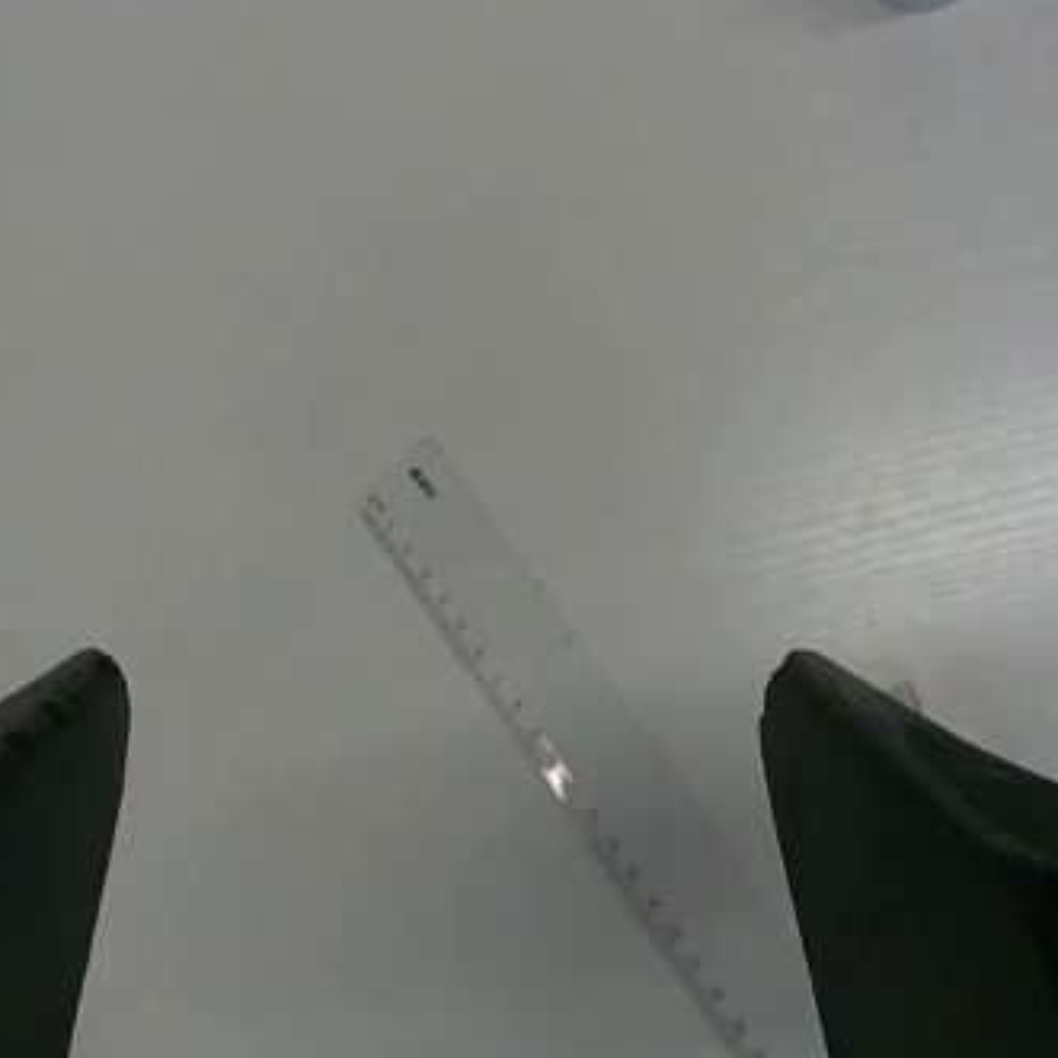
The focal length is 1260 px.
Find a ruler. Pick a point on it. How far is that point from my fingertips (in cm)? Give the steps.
Where the fingertips would meet: pixel (443, 683), depth ≈ 14.9 cm
Ruler: pixel (676, 867), depth ≈ 35.7 cm
Forward = object depth - fingertip depth = 35.7 - 14.9 = 20.8 cm
Right of the fingertips ≈ 6.3 cm
Down from the fingertips ≈ 8.6 cm
Straight-line distance = √(forward² + right² + down²) = √(20.8² + 6.3² + 8.6²) = 23.4 cm
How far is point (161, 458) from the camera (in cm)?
42.9
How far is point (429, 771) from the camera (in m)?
0.385
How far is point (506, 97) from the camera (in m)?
0.399
